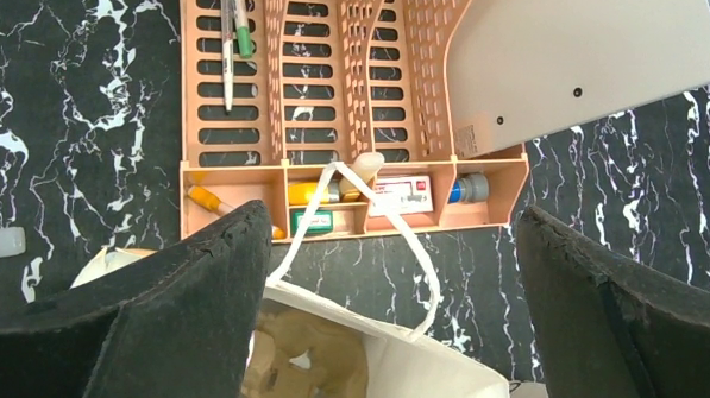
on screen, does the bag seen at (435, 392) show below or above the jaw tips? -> below
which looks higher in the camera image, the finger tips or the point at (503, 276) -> the finger tips
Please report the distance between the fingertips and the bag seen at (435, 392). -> 0.215 metres
